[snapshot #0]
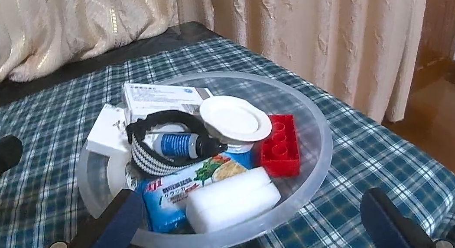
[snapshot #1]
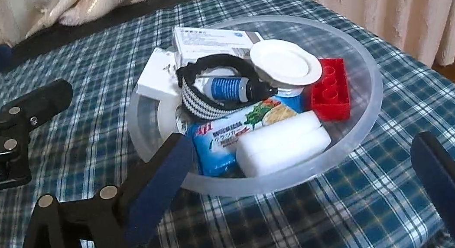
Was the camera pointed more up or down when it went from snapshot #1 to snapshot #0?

up

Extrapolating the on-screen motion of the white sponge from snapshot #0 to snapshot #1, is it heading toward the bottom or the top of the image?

the top

